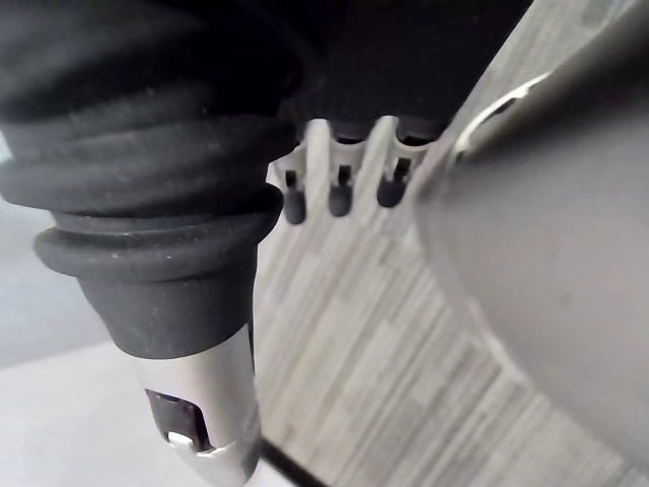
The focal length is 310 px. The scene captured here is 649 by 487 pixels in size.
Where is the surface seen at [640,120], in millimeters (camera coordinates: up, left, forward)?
(50, -118, 108)

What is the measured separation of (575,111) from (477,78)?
10.3 centimetres

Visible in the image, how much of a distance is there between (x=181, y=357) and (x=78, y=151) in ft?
0.139

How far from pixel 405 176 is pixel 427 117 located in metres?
0.072

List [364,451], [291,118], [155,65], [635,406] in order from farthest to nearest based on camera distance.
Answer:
[364,451]
[635,406]
[291,118]
[155,65]

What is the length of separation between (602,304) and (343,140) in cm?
13.2

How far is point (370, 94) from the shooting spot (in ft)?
0.246

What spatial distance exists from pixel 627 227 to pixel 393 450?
0.649 meters

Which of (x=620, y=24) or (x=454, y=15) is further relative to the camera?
(x=620, y=24)

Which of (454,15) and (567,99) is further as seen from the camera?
(567,99)

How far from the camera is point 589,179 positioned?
0.407ft

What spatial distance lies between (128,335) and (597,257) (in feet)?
0.553

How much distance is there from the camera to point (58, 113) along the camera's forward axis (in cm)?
4.1

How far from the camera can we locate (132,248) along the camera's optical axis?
5.1 cm

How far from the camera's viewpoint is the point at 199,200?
1.96 inches

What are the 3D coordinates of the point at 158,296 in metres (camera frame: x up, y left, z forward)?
(-0.007, 0.029, 0.056)

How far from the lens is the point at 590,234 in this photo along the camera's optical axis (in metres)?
0.127

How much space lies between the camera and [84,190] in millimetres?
45

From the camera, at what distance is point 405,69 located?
67 millimetres

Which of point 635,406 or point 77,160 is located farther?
point 635,406

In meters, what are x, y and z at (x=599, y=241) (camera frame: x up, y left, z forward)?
(0.006, -0.116, 0.125)

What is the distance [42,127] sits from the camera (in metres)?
0.042

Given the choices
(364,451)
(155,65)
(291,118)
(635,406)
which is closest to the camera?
(155,65)
